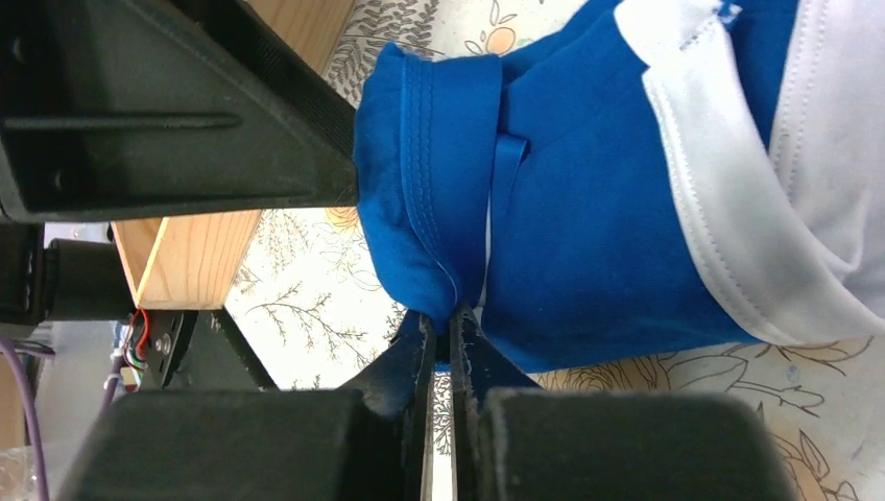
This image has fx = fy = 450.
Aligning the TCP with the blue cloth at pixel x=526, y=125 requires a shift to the right.
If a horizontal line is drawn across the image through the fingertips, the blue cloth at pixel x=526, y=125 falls above it.
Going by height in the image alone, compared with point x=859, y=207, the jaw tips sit lower.
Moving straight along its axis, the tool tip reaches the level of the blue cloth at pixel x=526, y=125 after 0.033 m.
